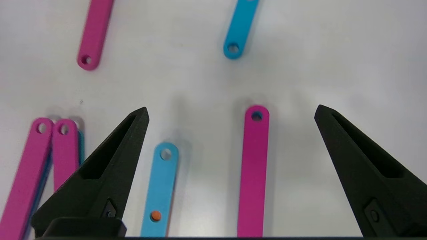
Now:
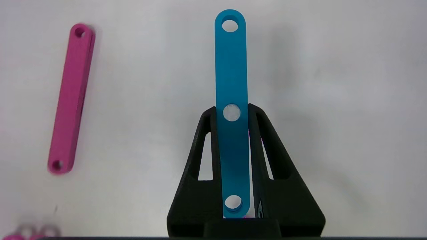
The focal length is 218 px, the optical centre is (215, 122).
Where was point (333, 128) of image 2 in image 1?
[338, 35]
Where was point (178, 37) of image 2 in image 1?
out of view
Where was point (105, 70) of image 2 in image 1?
out of view
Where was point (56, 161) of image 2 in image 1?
[85, 56]
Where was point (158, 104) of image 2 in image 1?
[181, 11]
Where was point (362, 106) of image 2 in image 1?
[366, 17]
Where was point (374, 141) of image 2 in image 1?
[376, 48]
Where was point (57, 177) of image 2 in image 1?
[84, 72]
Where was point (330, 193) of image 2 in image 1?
[334, 92]
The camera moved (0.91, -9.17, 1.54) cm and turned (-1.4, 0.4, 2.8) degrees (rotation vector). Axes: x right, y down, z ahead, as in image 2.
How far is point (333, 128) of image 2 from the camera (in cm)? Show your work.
Match in image 1: (338, 35)
Lens distortion: small
Corrected for the turn = (338, 35) rotated by (1.4, -0.4, -2.8) degrees = (333, 23)
Parallax in y = 23 - 128 = -105 px
Pixels from centre = 23 - 122 = -99 px
Depth = (focal length * move down - pixels from centre * move ahead) / parallax = (218 * (-9.17) - (-99) * 1.54) / (-105) = (-1999.06 - (-152.46)) / (-105) = -1846.6 / (-105) = 17.6 cm
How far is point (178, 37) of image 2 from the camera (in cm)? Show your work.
Match in image 1: out of view, so can't triangulate
Depth ≈ 18.5 cm
